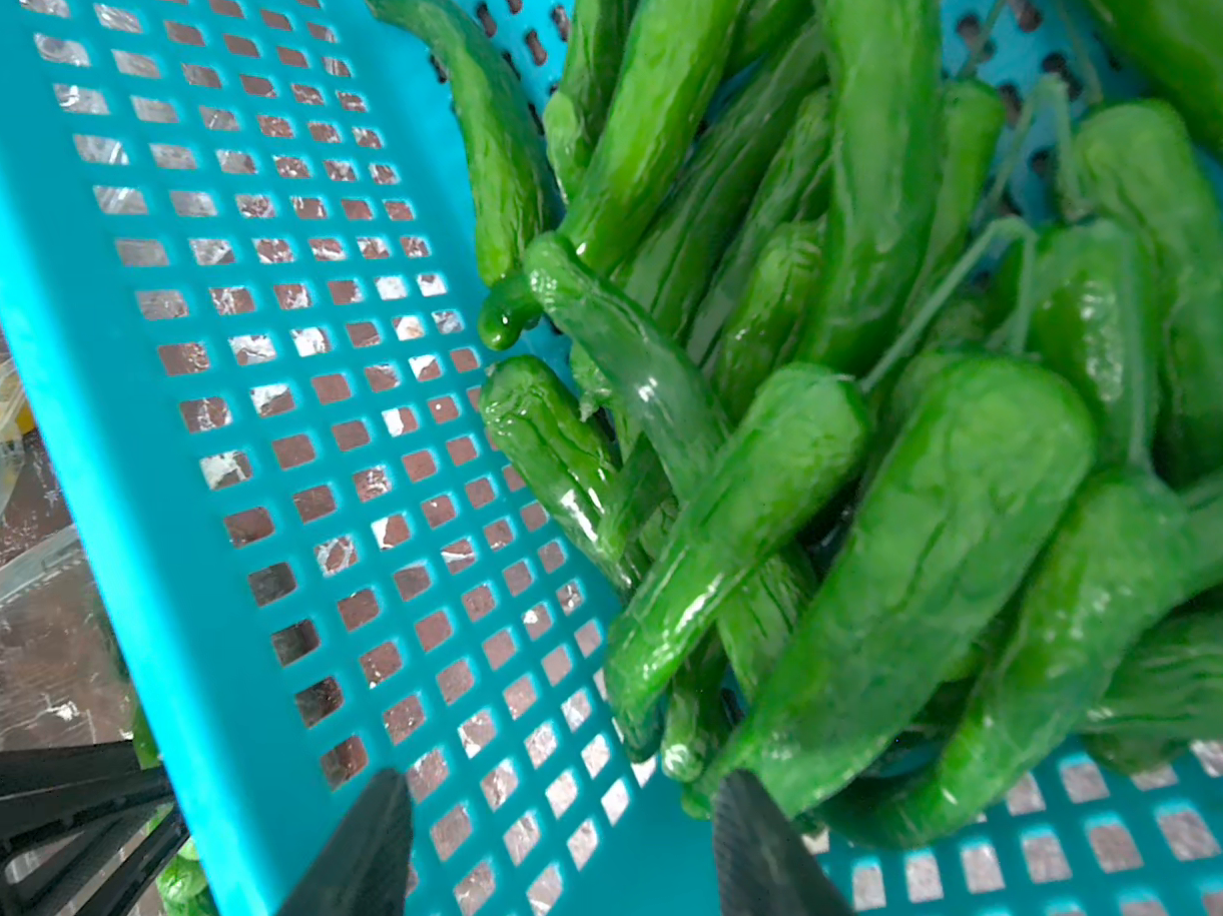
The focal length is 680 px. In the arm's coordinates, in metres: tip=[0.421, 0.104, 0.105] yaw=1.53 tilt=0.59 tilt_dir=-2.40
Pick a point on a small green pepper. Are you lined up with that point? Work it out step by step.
Small green pepper: pixel (1111, 569)
Going straight down, the gripper lands at: (650, 684)
Error right in the picture ≈ 0.069 m
Error up in the picture ≈ 0.032 m
Picture right, in the arm's axes = (cos(yaw), sin(yaw)) = (cos(1.53), sin(1.53)) = (0.041, 0.999)
Picture up, in the arm's axes = (-sin(yaw), cos(yaw)) = (-0.999, 0.041)
Move = error right × picture right + error up × picture up = 0.069 × (0.041, 0.999) + 0.032 × (-0.999, 0.041) = (-0.029, 0.070) m
Target = tip + move = (0.421, 0.104) + (-0.029, 0.070) = (0.392, 0.174) m
Distance to move = √((-0.029)² + 0.070²) = 0.076 m
Lined up (within 0.02 m)? 0.076 ≥ 0.02, so no
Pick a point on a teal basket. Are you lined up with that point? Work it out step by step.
Teal basket: pixel (196, 139)
Going straight down, the gripper lands at: (650, 684)
Error right in the picture ≈ -0.097 m
Error up in the picture ≈ 0.103 m
Picture right, in the arm's axes = (cos(yaw), sin(yaw)) = (cos(1.53), sin(1.53)) = (0.041, 0.999)
Picture up, in the arm's axes = (-sin(yaw), cos(yaw)) = (-0.999, 0.041)
Move = error right × picture right + error up × picture up = -0.097 × (0.041, 0.999) + 0.103 × (-0.999, 0.041) = (-0.107, -0.093) m
Target = tip + move = (0.421, 0.104) + (-0.107, -0.093) = (0.314, 0.011) m
Distance to move = √((-0.107)² + (-0.093)²) = 0.142 m
Lined up (within 0.02 m)? 0.142 ≥ 0.02, so no
